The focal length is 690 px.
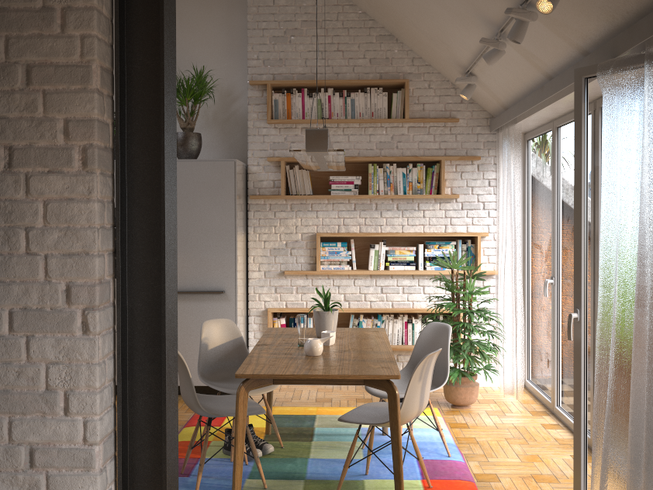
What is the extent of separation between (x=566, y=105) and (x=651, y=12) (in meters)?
1.64

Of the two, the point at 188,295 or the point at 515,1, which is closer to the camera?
the point at 515,1

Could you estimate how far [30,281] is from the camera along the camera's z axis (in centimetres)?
179

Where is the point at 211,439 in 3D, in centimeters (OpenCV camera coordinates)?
(-78, 131, 466)

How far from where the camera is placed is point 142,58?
1.92 meters

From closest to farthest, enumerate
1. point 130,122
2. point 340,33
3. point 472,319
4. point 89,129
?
point 89,129
point 130,122
point 472,319
point 340,33

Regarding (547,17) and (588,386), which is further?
(547,17)

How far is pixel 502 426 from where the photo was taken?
16.5 feet

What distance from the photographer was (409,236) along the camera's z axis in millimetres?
6107

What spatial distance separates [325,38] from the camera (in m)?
6.13

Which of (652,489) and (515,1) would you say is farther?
(515,1)

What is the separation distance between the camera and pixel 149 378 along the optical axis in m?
1.95

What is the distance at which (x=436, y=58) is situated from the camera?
582cm

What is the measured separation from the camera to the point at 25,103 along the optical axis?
1.77 m

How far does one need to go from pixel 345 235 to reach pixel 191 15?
2563 mm

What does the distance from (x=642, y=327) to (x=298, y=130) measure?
3.82 meters

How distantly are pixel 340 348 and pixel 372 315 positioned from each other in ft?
7.86

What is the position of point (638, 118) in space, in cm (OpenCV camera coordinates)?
(140, -57, 308)

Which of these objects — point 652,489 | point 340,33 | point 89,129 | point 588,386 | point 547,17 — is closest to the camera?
point 89,129

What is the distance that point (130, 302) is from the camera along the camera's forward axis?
1947mm

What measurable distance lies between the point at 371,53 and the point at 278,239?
1863 millimetres

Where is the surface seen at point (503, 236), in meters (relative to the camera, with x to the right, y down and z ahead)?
(1.47, -0.07, 5.71)

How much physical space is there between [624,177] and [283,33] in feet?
12.6
